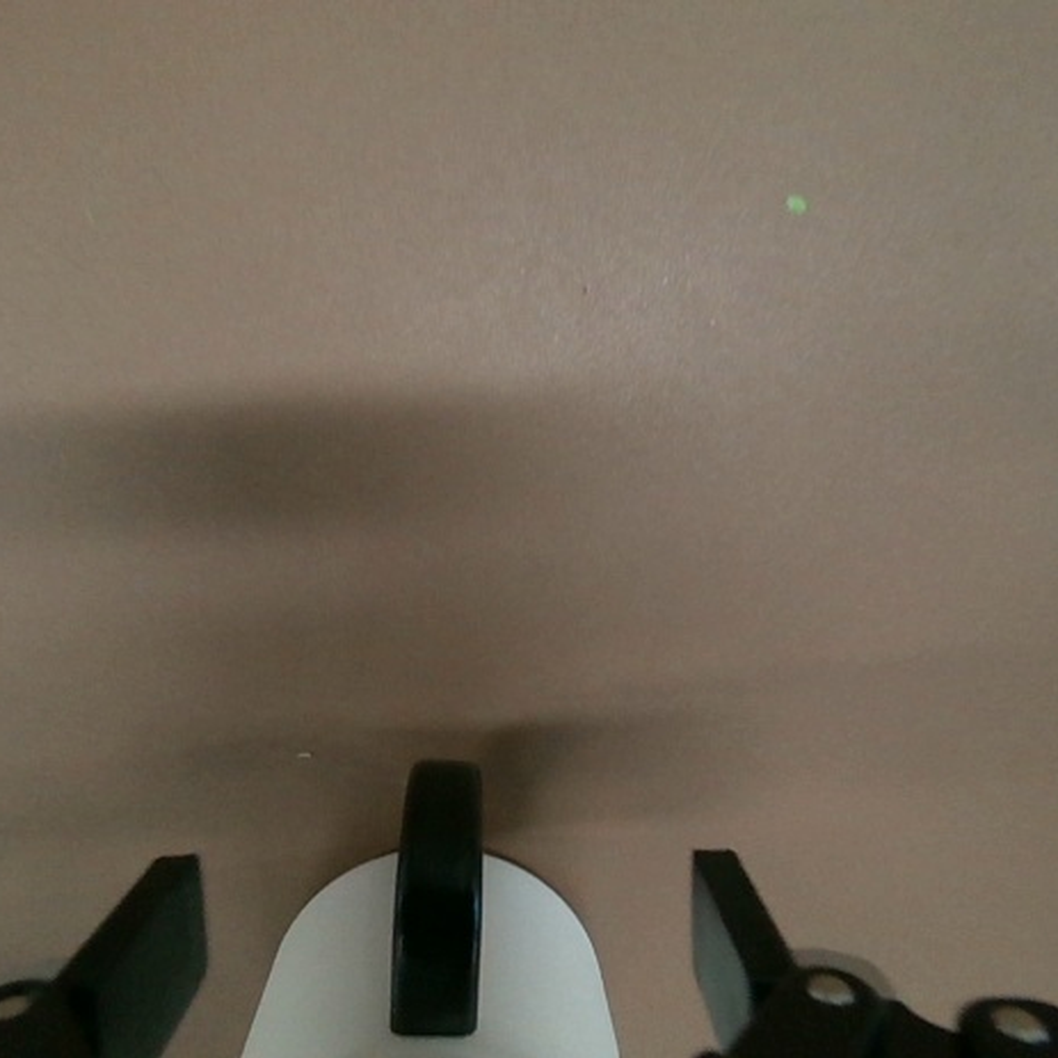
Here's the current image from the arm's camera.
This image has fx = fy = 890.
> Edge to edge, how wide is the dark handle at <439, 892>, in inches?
0.6 in.
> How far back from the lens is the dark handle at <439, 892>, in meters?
0.165 m.
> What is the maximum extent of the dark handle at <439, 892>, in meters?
0.053 m.
